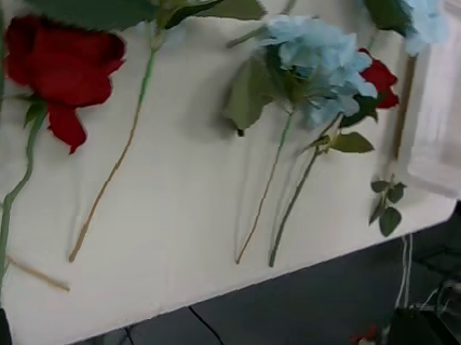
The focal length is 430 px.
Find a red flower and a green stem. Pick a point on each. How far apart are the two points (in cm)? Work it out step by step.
Red flower: pixel (65, 70), depth ≈ 27.5 cm
Green stem: pixel (8, 204), depth ≈ 31.7 cm
Difference across the image ≈ 11.2 cm
Depth difference = 31.7 - 27.5 = 4.2 cm
Straight-line distance = sqrt(difference across the image^2 + depth difference^2) = sqrt(11.2^2 + 4.2^2) = 12.0 cm
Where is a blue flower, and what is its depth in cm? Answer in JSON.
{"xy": [331, 67], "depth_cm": 44.5}
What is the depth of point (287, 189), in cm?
56.1
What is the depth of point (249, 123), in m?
0.458
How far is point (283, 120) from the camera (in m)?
0.531
